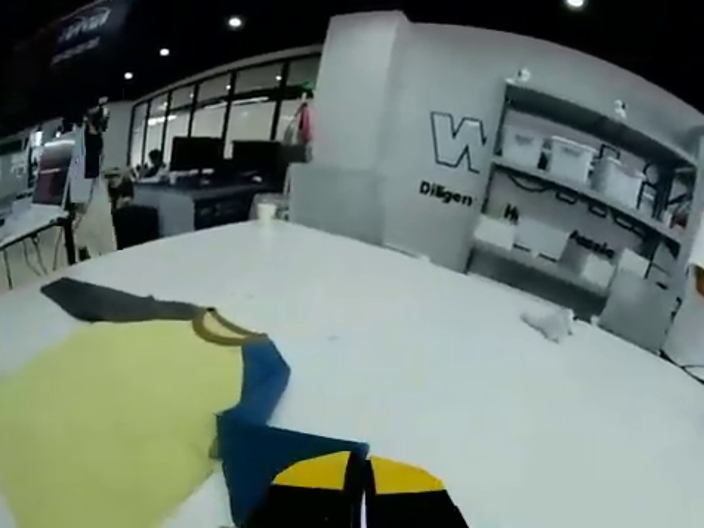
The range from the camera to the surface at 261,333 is 45.5 centimetres.
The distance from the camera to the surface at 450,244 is 255.4 centimetres.
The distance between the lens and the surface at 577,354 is 55.4 centimetres.
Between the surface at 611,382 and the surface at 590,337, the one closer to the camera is the surface at 611,382.
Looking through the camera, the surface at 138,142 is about 496.2 centimetres away.
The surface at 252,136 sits 392.7 centimetres from the camera.
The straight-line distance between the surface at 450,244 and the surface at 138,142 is 615.1 centimetres.
